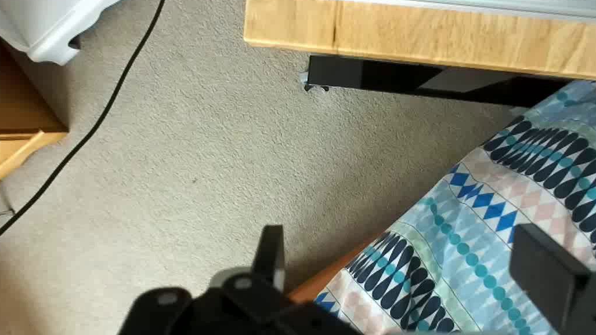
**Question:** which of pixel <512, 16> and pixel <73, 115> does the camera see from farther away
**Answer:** It would be pixel <73, 115>.

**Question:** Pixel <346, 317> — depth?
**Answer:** It's about 0.60 m away.

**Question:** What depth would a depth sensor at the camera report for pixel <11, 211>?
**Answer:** I'd estimate 1.36 m.

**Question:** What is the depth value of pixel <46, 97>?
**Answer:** Somewhere near 1.29 m.

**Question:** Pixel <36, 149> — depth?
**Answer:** Maybe 1.29 m.

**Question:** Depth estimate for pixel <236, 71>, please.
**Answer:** It's about 1.21 m away.

